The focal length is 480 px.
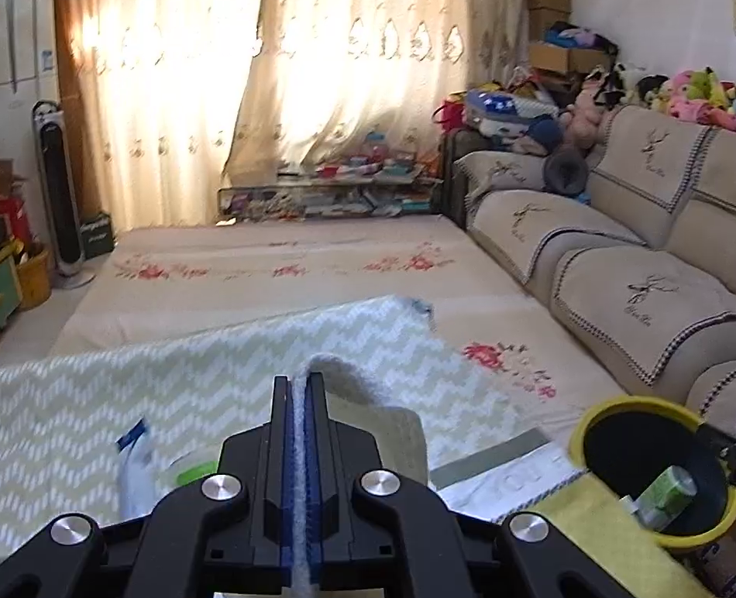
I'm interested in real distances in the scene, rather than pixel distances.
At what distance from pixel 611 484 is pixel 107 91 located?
113.33 inches

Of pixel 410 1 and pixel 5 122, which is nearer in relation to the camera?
pixel 5 122

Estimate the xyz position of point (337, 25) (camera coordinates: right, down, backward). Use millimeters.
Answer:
(-128, -1581, -2453)

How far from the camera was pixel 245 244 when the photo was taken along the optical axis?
221.5 centimetres

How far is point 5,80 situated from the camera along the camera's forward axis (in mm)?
1665

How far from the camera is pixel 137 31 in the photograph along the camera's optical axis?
2.16 metres

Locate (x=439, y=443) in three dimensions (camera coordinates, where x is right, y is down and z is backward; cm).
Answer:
(6.6, 12.6, -40.6)

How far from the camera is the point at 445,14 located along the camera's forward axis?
8.308 ft

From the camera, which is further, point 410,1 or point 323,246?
point 410,1

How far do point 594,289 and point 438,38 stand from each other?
6.455 ft

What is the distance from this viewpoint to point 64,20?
1956 mm

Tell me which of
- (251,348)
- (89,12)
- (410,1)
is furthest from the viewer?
(410,1)

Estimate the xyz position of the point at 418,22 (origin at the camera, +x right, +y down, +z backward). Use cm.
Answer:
(36.3, -164.8, -252.6)

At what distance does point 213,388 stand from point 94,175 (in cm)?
256.8

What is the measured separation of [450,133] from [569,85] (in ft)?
2.53

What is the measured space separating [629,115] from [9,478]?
251.9 centimetres

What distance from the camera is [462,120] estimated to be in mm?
2572

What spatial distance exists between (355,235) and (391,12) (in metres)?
1.39

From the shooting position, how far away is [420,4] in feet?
8.13

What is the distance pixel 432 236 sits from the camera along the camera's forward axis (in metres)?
2.36

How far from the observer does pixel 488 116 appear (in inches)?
89.76

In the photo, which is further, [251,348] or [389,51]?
[389,51]

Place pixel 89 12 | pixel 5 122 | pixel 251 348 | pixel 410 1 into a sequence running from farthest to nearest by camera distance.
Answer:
pixel 410 1, pixel 89 12, pixel 5 122, pixel 251 348
